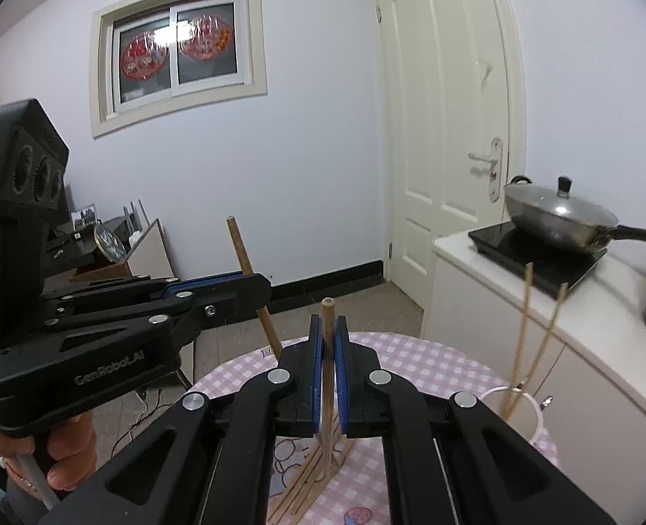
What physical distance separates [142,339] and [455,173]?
4.191 ft

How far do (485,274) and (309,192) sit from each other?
1251 millimetres

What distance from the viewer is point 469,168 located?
39.25 inches

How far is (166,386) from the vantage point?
1.166 metres

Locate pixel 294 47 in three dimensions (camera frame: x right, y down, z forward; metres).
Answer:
(-0.165, -1.197, 1.187)

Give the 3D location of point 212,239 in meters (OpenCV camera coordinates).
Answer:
(-0.648, -0.130, 1.518)

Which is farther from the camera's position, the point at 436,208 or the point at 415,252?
the point at 415,252

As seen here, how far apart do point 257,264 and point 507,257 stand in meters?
1.438

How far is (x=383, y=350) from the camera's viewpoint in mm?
438

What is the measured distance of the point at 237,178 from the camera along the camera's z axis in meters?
1.425

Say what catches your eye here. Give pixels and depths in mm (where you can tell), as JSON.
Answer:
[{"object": "white cup", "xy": [535, 414], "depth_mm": 180}, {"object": "counter", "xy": [602, 294]}, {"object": "wok", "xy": [558, 221], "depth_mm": 381}]

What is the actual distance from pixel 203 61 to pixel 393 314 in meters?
1.877

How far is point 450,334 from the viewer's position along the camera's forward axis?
61.9cm

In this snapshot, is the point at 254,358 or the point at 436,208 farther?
the point at 436,208

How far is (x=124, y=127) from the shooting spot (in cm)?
108.9

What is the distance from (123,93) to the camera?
1070 millimetres

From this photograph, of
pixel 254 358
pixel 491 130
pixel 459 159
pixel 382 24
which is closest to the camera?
pixel 254 358

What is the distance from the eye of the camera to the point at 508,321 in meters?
0.434
